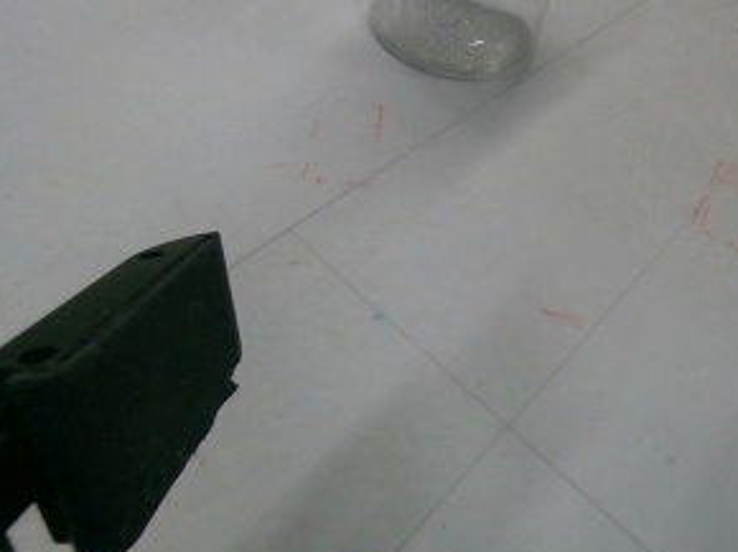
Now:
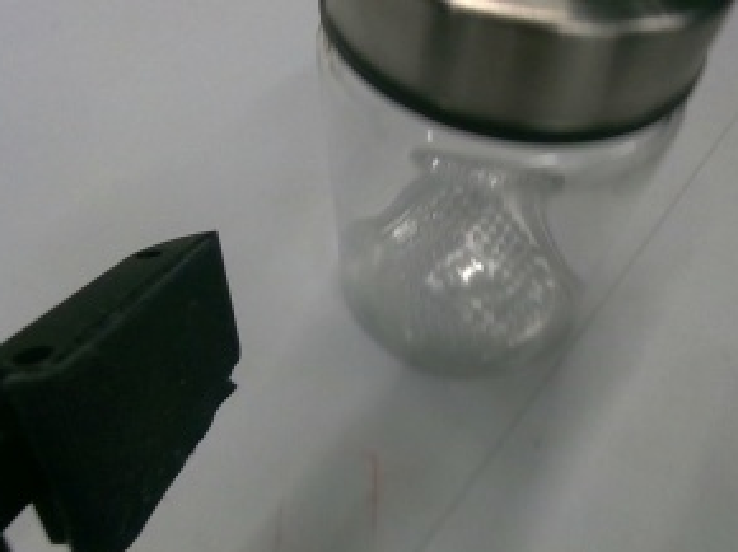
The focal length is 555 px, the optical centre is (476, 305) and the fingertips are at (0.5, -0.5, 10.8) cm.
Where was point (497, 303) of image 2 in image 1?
[482, 37]
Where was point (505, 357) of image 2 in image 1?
[482, 69]
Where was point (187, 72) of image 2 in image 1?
out of view
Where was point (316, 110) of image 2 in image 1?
out of view
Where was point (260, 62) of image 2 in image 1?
out of view
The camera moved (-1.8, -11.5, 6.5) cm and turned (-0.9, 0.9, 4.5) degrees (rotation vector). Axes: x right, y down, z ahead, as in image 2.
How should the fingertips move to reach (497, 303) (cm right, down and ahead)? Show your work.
Match in image 1: (482, 37)
Lens distortion: small
Corrected for the turn = (482, 37) rotated by (0.9, -0.9, -4.5) degrees = (452, 27)
Shift in y = 27 - 303 = -276 px
Pixels from centre = 27 - 305 = -278 px
Depth = (focal length * move down - pixels from centre * move ahead) / shift = (555 * (-11.5) - (-278) * 6.5) / (-276) = (-6382.5 - (-1807)) / (-276) = -4575.5 / (-276) = 16.6 cm
Right of the camera = (x - centre x) * depth / focal length = (497 - 476) * 16.6 / 555 = 0.6 cm
Down from the camera = (y - centre y) * depth / focal length = (303 - 305) * 16.6 / 555 = -0.1 cm
Offset = (right, down, depth) - fingertips = (0.6, -0.1, 16.6) - (0.5, -0.5, 10.8) = (0.1, 0.4, 5.8) cm
Between the fingers? no
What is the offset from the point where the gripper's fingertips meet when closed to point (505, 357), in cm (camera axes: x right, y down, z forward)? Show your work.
Match in image 1: (482, 69)
Lens distortion: small
Corrected for the turn = (482, 69) rotated by (0.9, -0.9, -4.5) degrees = (454, 59)
Shift in y = 59 - 357 = -298 px
Pixels from centre = 59 - 305 = -246 px
Depth = (focal length * move down - pixels from centre * move ahead) / shift = (555 * (-11.5) - (-246) * 6.5) / (-298) = (-6382.5 - (-1599)) / (-298) = -4783.5 / (-298) = 16.1 cm
Right of the camera = (x - centre x) * depth / focal length = (505 - 476) * 16.1 / 555 = 0.8 cm
Down from the camera = (y - centre y) * depth / focal length = (357 - 305) * 16.1 / 555 = 1.5 cm
Offset = (right, down, depth) - fingertips = (0.8, 1.5, 16.1) - (0.5, -0.5, 10.8) = (0.3, 2.0, 5.3) cm
Between the fingers? no
